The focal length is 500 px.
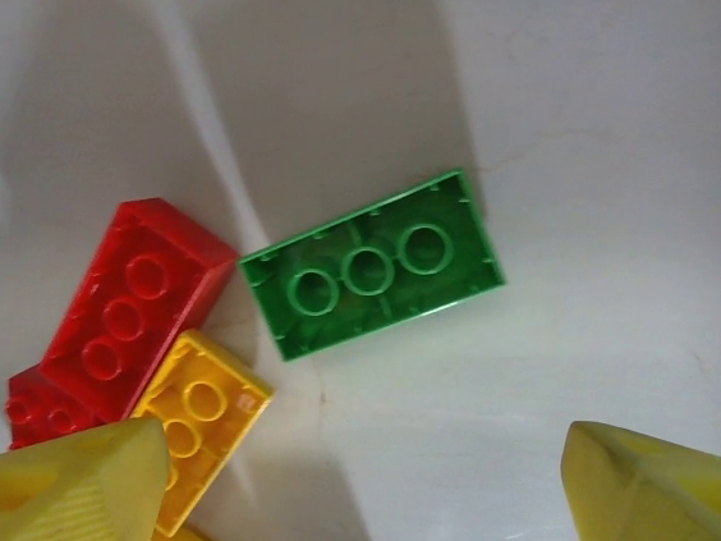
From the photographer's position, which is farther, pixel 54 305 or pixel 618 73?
pixel 54 305

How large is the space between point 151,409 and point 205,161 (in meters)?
0.08

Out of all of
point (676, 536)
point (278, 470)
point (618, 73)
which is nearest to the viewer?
point (676, 536)

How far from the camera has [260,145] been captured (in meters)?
0.15

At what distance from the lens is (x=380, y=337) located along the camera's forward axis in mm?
157

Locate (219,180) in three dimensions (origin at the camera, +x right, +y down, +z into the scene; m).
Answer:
(-0.044, -0.028, 0.155)

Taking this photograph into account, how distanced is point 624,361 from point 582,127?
0.07 meters

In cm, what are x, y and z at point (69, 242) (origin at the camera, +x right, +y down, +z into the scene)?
(-9.9, -1.0, 16.9)

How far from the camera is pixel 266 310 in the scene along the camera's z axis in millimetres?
137

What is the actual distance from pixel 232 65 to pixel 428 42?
0.06 meters

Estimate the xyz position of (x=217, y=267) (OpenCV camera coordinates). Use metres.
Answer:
(-0.040, -0.001, 0.141)

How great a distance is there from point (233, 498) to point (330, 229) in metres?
0.11

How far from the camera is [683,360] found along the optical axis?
0.468 feet

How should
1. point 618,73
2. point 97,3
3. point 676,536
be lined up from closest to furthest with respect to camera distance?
point 676,536 → point 618,73 → point 97,3

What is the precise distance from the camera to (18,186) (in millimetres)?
168

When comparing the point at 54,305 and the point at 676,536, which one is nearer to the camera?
the point at 676,536

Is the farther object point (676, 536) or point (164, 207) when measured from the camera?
point (164, 207)

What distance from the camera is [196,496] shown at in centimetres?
15.6

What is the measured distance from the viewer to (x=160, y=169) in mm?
158

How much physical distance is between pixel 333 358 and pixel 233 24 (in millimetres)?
105

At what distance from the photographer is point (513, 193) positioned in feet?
0.46

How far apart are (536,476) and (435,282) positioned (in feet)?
0.25

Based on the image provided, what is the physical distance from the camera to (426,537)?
170 millimetres
